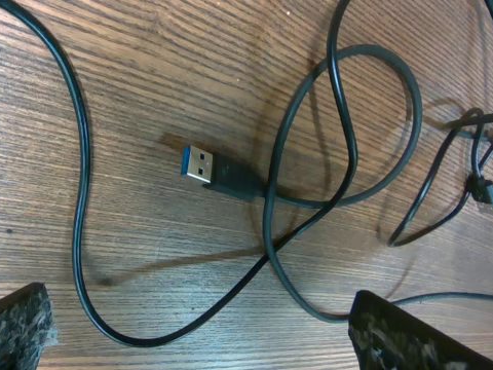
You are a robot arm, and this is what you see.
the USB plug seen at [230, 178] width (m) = 0.015
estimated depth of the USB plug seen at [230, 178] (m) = 0.148
